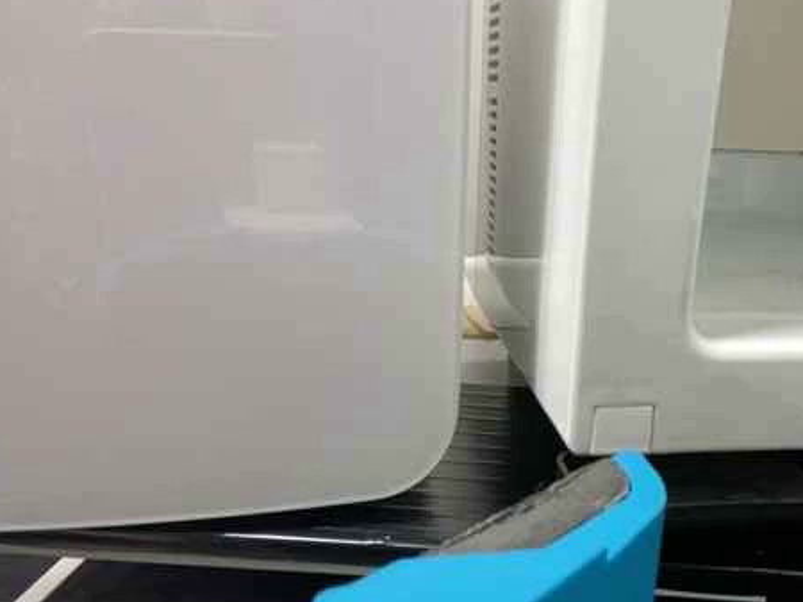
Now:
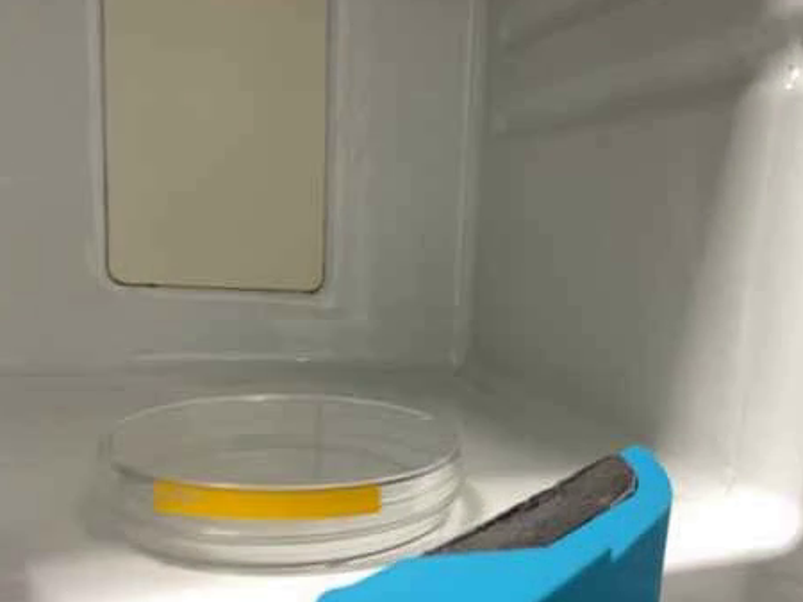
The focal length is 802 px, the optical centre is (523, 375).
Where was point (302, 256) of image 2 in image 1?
[800, 124]
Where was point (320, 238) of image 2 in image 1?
out of view
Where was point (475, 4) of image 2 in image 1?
out of view
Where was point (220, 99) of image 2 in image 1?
out of view
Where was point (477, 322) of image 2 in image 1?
out of view
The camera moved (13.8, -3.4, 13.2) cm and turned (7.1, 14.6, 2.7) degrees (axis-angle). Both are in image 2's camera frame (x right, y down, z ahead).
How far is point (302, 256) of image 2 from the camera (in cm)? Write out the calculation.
In image 1: (800, 124)
Lens distortion: small
With the camera's turn undone = (800, 124) rotated by (-7.1, -14.6, -2.7) degrees = (572, 232)
Disparity in x = 572 - 302 = 270 px
Pixels from centre = 572 - 523 = 49 px
Depth = (focal length * move right - pixels from centre * move ahead) / disparity = (802 * 13.8 - 49 * 13.2) / 270 = (11067.6 - 646.8) / 270 = 10420.8 / 270 = 38.6 cm
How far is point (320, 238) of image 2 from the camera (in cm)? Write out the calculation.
In image 1: out of view, so can't triangulate
Estimated depth ~ 39.2 cm
